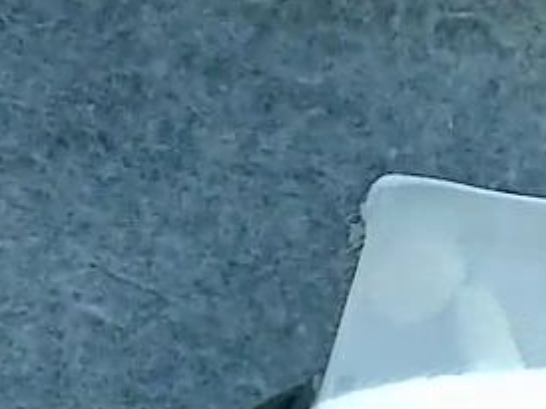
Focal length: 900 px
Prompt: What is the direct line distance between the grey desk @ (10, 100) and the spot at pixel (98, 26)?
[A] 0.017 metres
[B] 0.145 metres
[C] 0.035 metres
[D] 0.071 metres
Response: C

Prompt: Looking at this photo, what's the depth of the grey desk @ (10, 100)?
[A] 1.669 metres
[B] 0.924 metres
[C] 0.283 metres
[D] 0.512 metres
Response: C

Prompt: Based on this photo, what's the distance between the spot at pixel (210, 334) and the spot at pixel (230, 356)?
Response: 0.009 metres

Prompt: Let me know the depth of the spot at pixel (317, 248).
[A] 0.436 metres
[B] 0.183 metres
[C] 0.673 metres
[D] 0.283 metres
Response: D

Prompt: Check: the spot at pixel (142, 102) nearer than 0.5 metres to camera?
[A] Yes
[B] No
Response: A

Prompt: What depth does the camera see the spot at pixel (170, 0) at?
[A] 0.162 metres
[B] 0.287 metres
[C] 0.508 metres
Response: B

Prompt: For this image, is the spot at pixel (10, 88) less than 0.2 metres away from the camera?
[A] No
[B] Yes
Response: A

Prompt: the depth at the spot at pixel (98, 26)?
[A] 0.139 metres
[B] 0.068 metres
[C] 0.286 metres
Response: C

